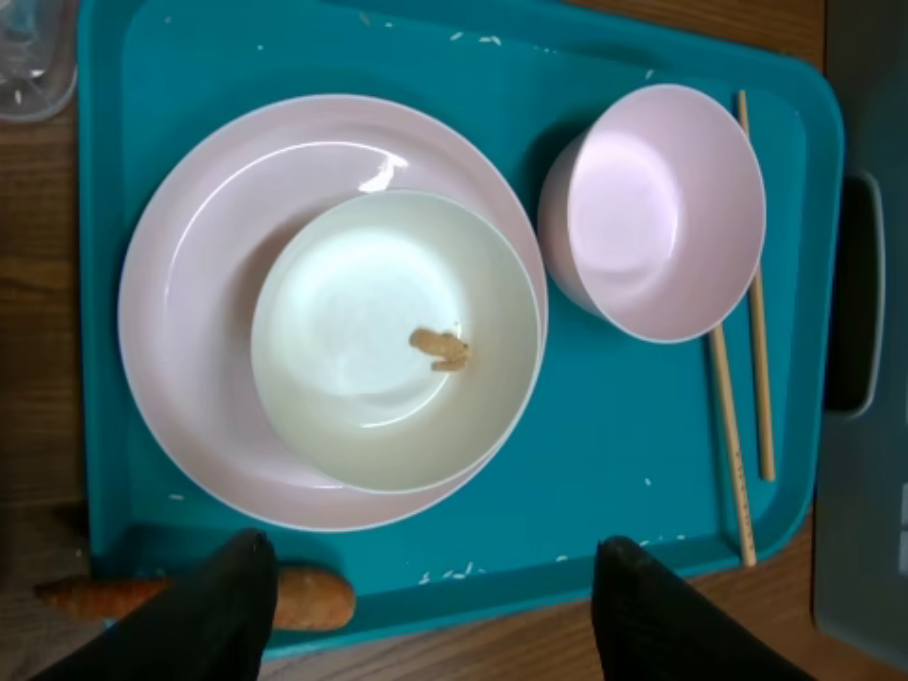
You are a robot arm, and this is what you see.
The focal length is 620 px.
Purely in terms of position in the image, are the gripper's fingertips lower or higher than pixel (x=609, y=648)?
Higher
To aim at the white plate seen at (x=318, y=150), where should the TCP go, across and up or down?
Left 0.049 m, up 0.032 m
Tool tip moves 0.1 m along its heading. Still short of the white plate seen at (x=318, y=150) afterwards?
Yep
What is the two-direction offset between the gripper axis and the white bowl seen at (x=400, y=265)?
Left 0.016 m, down 0.020 m
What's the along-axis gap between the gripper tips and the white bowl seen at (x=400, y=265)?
0.197 m
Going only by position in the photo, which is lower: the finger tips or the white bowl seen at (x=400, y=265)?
The finger tips
